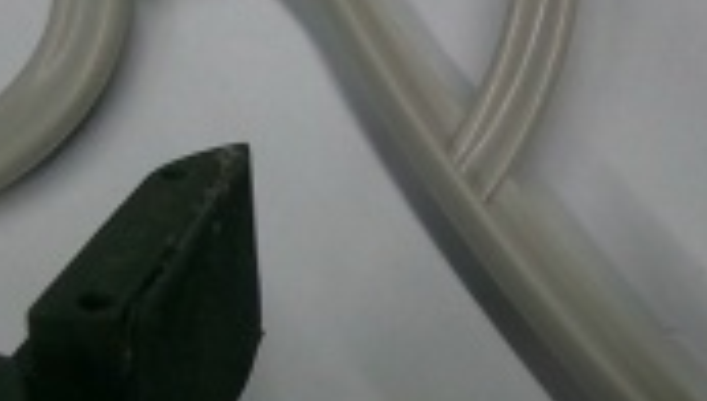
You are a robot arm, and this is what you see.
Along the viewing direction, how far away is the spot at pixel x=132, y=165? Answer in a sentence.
The depth of the spot at pixel x=132, y=165 is 13.4 cm.
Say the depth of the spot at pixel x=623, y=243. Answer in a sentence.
The spot at pixel x=623, y=243 is at a depth of 12.5 cm.
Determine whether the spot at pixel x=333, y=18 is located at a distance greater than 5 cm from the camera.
yes
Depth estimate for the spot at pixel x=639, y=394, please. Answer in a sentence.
From the viewpoint of this photo, the spot at pixel x=639, y=394 is 11.4 cm away.
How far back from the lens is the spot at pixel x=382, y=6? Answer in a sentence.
Seen from the camera, the spot at pixel x=382, y=6 lies at a depth of 13.2 cm.
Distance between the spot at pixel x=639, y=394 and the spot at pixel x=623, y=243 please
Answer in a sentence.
Going straight from the spot at pixel x=639, y=394 to the spot at pixel x=623, y=243 covers 2.2 cm.
